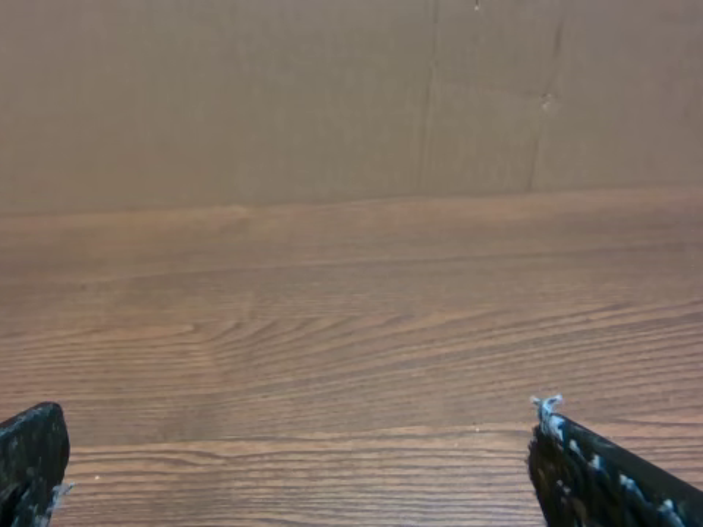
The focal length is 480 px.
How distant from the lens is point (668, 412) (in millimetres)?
323

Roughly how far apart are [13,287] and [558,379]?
48.7cm

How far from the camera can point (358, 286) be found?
44.6cm

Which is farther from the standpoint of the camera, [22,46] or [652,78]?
[652,78]

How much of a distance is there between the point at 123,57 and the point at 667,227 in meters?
0.635

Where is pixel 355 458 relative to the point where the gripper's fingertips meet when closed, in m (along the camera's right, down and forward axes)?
(0.012, 0.082, 0.189)

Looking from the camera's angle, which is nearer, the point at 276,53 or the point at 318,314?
the point at 318,314

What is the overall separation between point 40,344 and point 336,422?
0.252 metres

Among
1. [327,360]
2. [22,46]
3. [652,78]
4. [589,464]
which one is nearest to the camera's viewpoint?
[589,464]

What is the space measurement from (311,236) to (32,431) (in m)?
0.458

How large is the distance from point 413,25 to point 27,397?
0.518 m

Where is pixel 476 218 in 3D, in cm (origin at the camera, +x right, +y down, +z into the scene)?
(14.5, -5.2, 57.6)

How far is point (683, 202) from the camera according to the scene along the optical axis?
613mm

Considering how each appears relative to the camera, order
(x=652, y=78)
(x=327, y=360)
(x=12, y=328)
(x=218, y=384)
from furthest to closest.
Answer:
(x=652, y=78) > (x=12, y=328) > (x=327, y=360) > (x=218, y=384)

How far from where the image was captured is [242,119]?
561 millimetres

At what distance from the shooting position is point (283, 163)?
59.3 cm

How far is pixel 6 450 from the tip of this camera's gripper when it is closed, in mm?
51

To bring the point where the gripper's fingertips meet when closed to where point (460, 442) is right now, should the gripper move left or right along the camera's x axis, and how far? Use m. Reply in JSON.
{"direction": "right", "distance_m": 0.076}

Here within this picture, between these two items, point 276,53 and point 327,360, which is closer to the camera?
point 327,360

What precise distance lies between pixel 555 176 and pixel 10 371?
63.9 cm

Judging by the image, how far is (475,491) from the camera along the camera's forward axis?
268 mm

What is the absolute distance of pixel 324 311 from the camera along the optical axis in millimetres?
411

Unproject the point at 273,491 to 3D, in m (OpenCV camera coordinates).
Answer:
(-0.044, 0.128, 0.263)

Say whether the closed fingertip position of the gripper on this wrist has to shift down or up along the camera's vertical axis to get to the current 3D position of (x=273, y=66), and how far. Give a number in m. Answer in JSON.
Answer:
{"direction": "up", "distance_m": 0.259}

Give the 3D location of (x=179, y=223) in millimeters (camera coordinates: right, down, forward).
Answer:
(-210, -49, 563)

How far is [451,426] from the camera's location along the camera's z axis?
30.7 cm

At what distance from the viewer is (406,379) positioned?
1.123 ft
